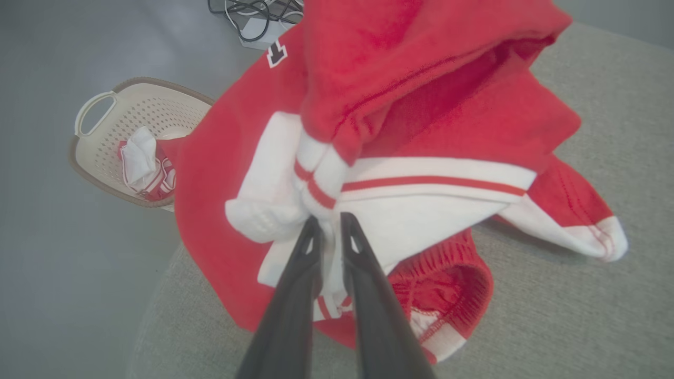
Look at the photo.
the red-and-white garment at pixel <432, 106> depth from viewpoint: 4.4 inches
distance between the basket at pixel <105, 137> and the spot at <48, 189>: 11.5 inches
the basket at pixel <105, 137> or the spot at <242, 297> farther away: The basket at pixel <105, 137>
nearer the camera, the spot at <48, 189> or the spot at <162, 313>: The spot at <162, 313>
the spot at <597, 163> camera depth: 6.8 inches
